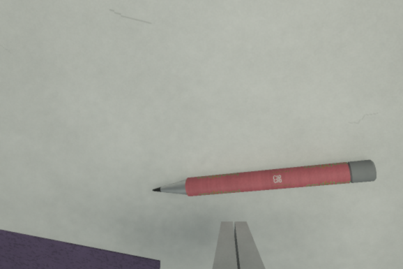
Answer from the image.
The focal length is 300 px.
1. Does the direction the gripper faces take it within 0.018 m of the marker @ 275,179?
no
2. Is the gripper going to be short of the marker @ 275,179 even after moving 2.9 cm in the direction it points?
no
